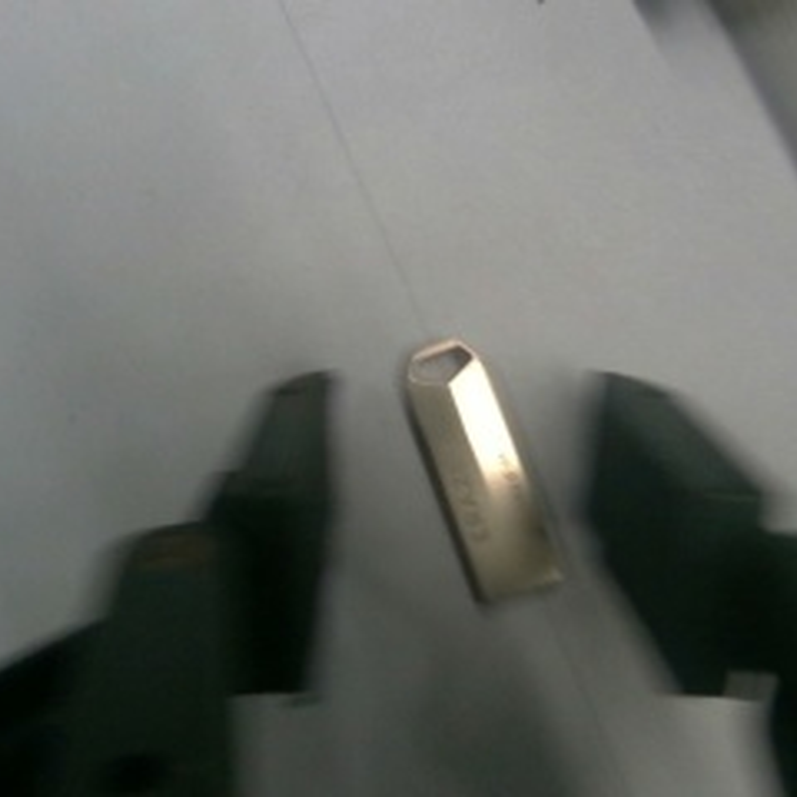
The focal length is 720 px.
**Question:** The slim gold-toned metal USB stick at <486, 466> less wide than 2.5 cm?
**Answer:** yes

